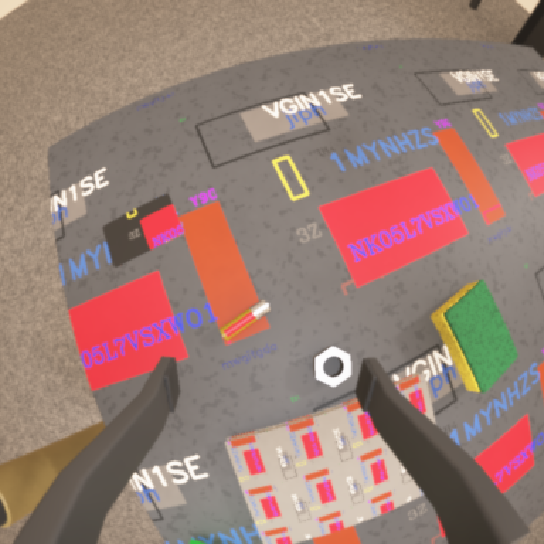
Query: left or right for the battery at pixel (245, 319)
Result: Left.
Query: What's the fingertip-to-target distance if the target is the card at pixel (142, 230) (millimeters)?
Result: About 228 mm.
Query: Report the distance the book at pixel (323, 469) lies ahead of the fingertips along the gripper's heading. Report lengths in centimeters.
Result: About 4.5 cm.
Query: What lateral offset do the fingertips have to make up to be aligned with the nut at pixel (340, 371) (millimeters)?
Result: 72 mm to the right.
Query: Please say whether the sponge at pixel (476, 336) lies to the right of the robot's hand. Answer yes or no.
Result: Yes.
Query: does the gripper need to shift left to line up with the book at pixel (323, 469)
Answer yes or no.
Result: No.
